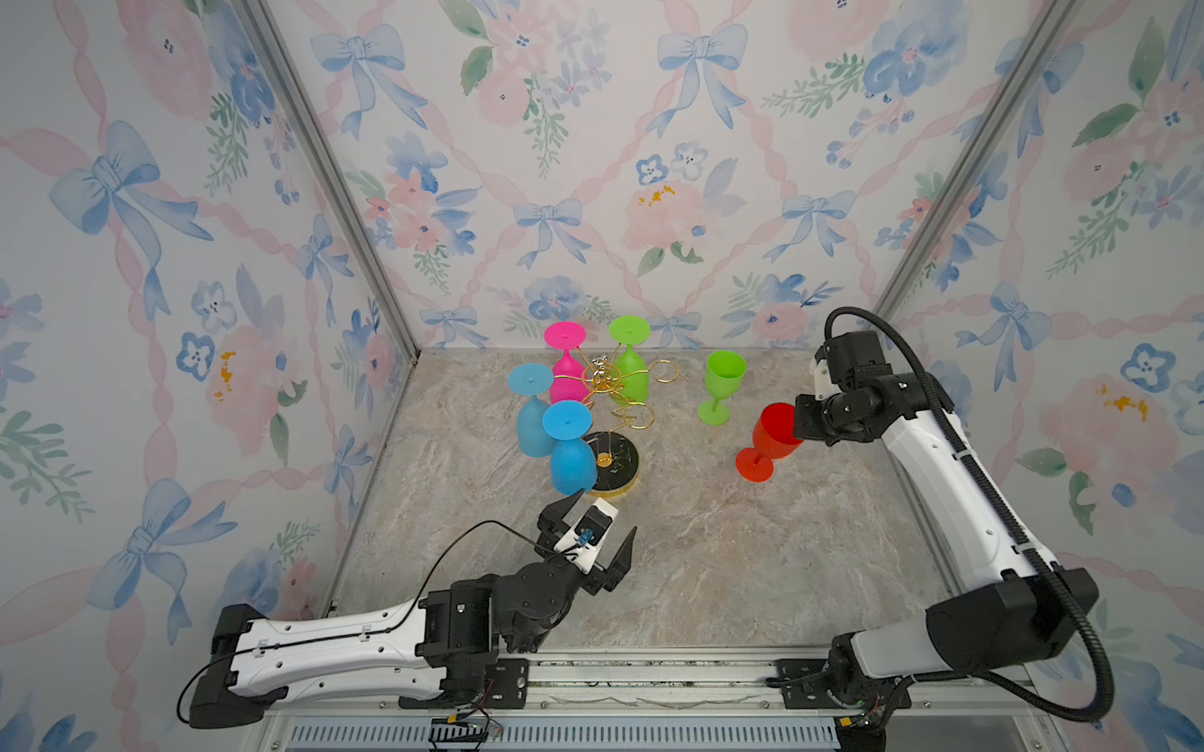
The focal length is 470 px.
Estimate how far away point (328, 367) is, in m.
0.913
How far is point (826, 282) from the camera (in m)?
1.110
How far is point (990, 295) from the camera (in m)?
0.849
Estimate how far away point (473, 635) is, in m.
0.502
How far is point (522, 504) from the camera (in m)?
0.966
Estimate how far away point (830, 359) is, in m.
0.639
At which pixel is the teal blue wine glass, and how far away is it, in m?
(532, 380), 0.773 m
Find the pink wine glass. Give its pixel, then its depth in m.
(570, 381), 0.772 m
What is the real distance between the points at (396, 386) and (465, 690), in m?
0.800
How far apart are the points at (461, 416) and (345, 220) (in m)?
0.467
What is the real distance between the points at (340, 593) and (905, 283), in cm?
133.7
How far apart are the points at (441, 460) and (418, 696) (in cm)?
49.4
